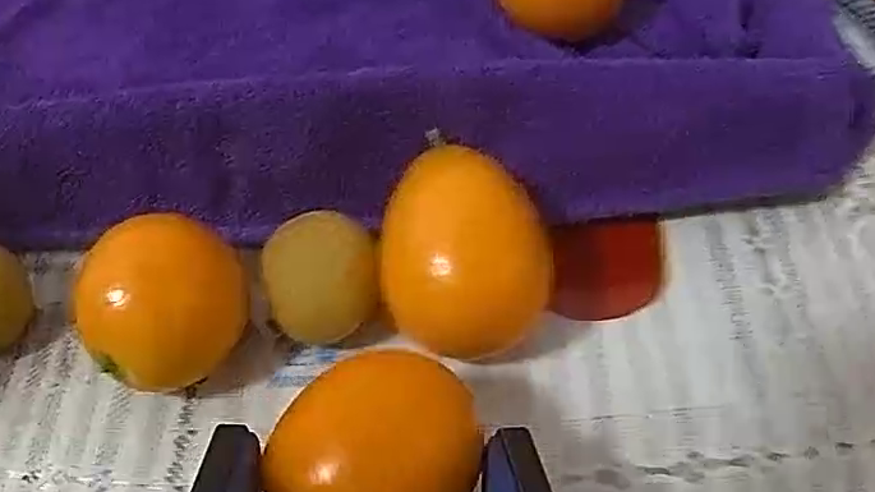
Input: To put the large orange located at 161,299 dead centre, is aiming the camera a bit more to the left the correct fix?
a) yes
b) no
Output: a)
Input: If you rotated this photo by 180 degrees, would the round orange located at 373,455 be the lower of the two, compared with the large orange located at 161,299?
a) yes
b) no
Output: b)
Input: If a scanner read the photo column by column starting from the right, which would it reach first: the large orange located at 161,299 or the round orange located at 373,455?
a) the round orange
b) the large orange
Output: a)
